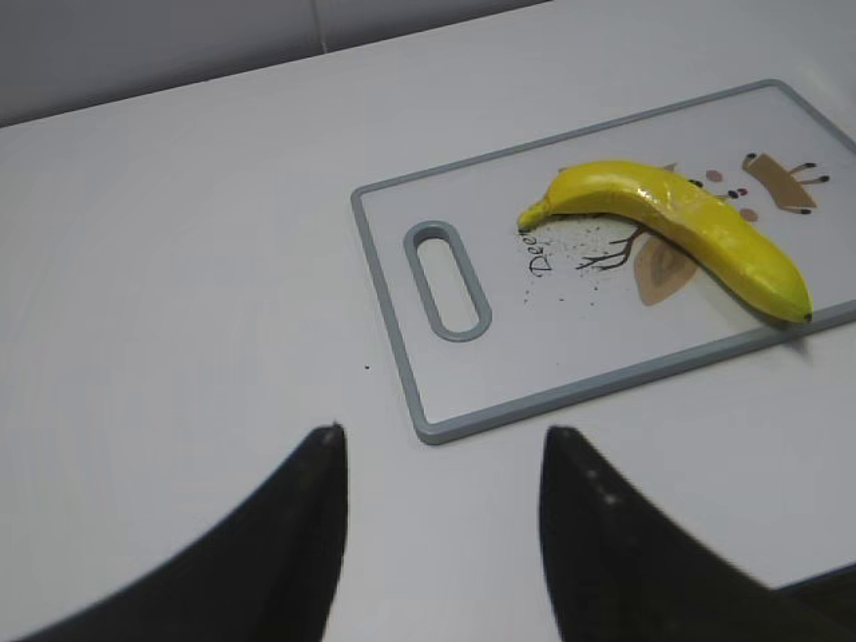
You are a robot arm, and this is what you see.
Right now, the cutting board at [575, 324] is 293 millimeters from the gripper tips.
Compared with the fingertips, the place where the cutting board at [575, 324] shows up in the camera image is higher.
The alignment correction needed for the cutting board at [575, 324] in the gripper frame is 84 millimeters right and 80 millimeters down.
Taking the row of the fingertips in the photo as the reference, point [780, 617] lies below it.
